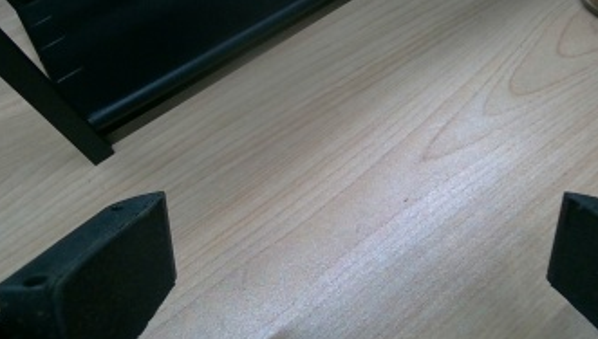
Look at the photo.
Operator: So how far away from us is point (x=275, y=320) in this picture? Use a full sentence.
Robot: Point (x=275, y=320) has a depth from the camera of 0.149 m.
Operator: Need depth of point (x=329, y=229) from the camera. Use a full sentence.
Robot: Along the camera's viewing axis, point (x=329, y=229) is 0.169 m out.
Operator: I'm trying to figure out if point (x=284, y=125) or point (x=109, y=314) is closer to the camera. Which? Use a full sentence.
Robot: Weighing point (x=284, y=125) against point (x=109, y=314) for camera distance, the nearer is point (x=109, y=314).
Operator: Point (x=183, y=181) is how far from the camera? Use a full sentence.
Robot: In this image, the depth of point (x=183, y=181) is roughly 0.210 m.
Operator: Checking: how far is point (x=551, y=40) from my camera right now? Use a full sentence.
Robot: Point (x=551, y=40) appears at a camera distance of 0.212 m.
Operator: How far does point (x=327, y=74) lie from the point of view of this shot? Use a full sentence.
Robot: The distance between the camera and point (x=327, y=74) comes out to 0.239 m.
